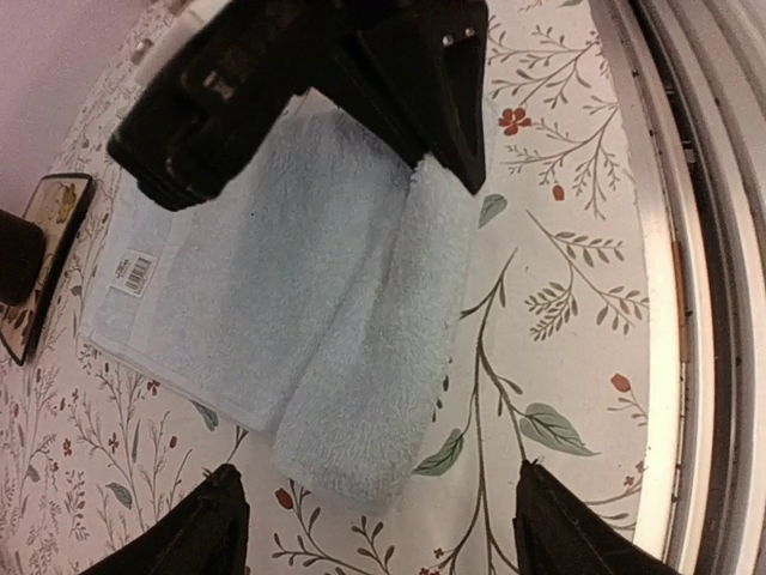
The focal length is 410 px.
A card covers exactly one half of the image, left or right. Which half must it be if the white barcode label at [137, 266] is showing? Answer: Right.
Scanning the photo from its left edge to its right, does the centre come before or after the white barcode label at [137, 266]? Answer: After.
